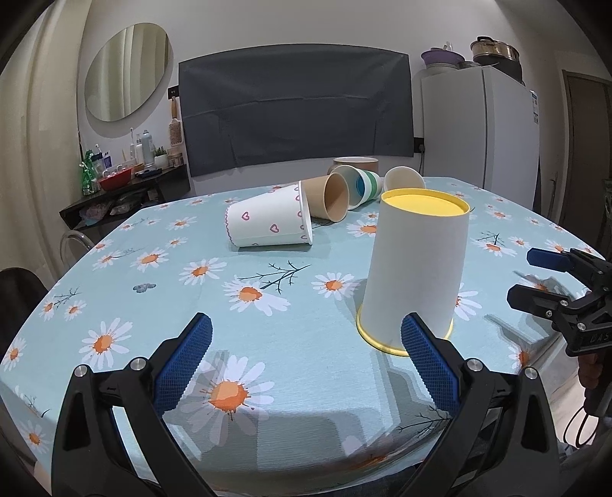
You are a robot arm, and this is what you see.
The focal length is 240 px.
**Question:** what is distance of the yellow-rimmed paper cup at (414, 267) to the camera
Round it.
**Answer:** Looks like 11 centimeters.

**Question:** Estimate how far from the lens the surface at (127, 260) is. Round it.
**Answer:** Looks like 27 centimeters.

**Question:** Which sits in front relative to the camera, the surface at (438, 95) or the surface at (408, 358)?
**Answer:** The surface at (408, 358), I think.

**Question:** Compute the depth of the surface at (119, 277) in camera coordinates. Round it.
**Answer:** Depth: 23 centimeters.

**Question:** depth of the surface at (140, 149)
Round it.
**Answer:** The surface at (140, 149) sits about 87 centimeters away.

